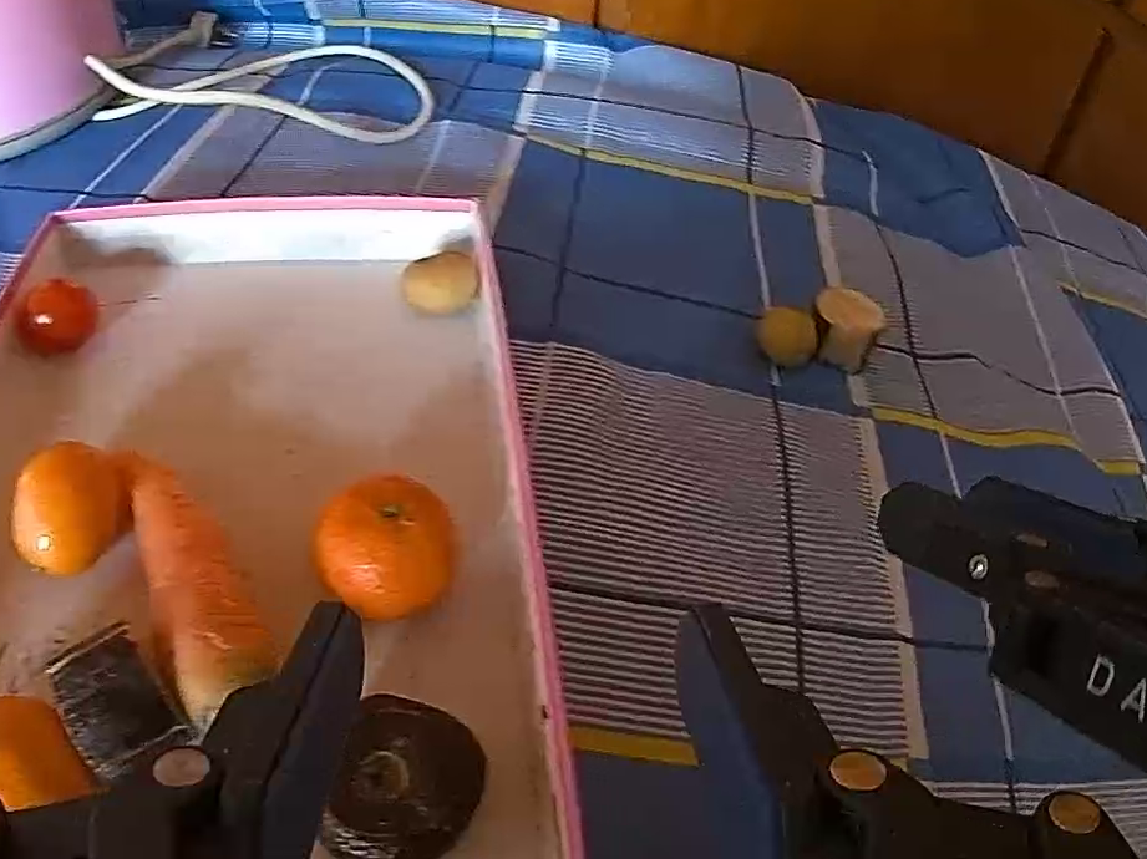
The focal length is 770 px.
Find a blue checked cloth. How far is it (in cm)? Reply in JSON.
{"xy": [959, 423], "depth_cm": 29.9}
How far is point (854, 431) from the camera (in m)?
0.289
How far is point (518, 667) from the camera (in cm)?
20.3
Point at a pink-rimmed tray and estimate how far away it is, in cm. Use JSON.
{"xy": [485, 464], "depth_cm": 24.9}
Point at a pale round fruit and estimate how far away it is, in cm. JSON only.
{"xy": [442, 283], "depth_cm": 28.1}
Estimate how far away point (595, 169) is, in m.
0.394
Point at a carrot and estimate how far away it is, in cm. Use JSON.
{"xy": [193, 585], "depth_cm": 17.6}
